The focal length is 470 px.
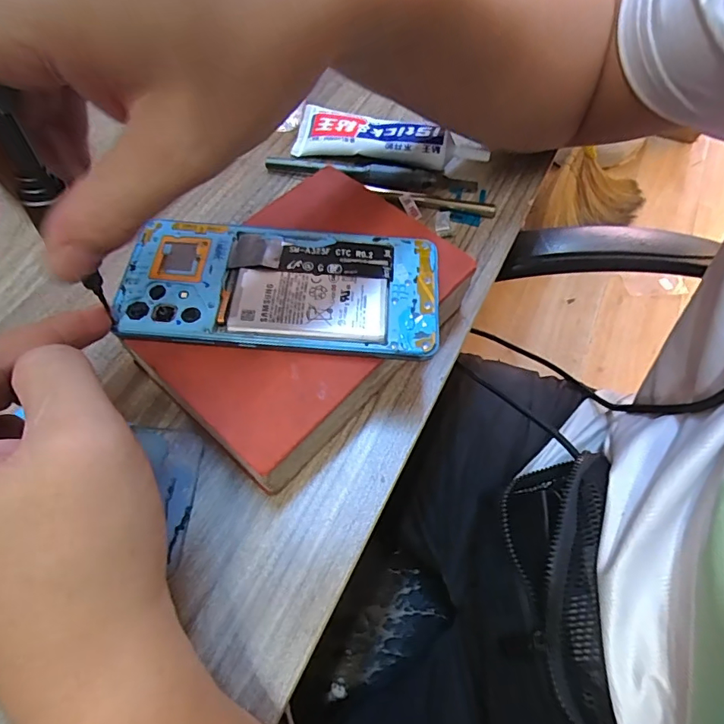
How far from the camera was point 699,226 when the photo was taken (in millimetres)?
1355

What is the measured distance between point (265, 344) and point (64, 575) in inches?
4.70

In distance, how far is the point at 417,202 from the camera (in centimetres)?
32.7

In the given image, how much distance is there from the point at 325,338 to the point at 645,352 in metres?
1.16

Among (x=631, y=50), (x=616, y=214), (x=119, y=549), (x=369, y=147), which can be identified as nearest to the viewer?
(x=119, y=549)

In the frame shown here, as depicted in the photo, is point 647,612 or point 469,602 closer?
point 647,612

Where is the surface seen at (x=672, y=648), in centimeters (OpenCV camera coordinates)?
(15.8, 14.5, 23.9)

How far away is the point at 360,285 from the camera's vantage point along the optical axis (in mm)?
238

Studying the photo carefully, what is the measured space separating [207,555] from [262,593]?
0.03 m

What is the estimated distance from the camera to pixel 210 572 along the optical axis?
0.21m

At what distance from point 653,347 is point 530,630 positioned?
1070mm

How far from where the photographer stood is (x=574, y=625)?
0.27m

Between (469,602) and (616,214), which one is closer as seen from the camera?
(469,602)

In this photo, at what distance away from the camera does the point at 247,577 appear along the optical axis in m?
0.22

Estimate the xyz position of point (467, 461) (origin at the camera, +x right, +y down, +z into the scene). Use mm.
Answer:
(90, 85, 401)

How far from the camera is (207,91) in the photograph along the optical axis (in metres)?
0.14

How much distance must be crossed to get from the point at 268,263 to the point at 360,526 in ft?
0.46

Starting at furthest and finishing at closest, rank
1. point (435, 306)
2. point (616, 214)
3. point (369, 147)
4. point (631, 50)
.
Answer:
point (616, 214) > point (369, 147) > point (631, 50) > point (435, 306)

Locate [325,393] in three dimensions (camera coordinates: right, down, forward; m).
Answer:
(-0.017, 0.015, 0.219)

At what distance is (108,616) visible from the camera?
141 mm

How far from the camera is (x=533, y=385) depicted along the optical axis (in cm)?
44.6

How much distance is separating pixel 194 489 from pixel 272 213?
15.4 centimetres

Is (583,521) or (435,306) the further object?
(583,521)
